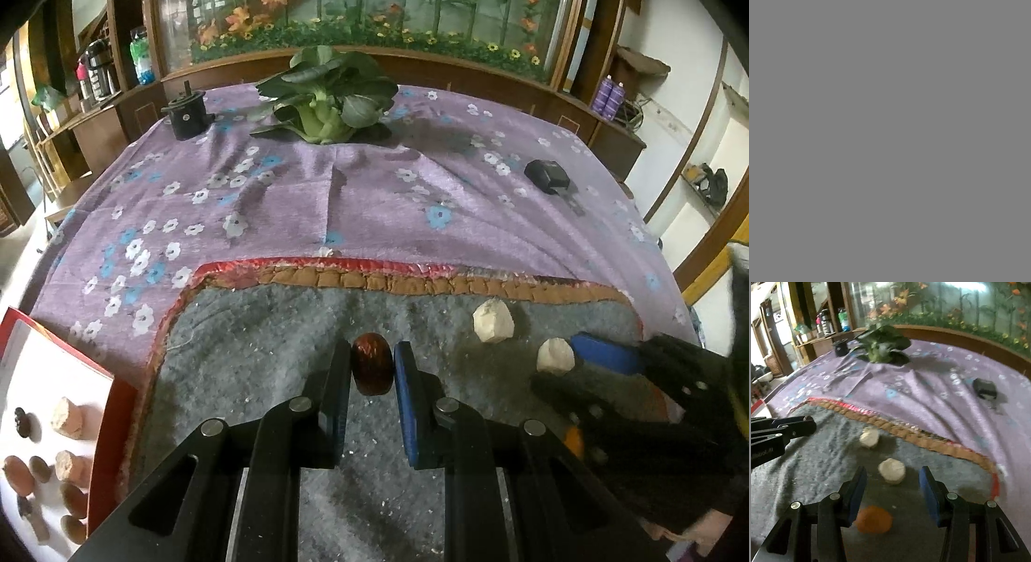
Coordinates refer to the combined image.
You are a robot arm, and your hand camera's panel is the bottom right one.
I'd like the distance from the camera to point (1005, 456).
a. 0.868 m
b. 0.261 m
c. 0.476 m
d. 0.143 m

d

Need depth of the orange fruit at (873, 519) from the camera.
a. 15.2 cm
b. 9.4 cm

b

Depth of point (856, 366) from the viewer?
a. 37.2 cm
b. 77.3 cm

a

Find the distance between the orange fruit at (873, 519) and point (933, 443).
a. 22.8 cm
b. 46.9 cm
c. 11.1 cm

c

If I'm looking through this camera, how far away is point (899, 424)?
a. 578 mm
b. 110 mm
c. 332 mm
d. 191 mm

d

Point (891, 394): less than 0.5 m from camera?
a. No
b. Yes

b

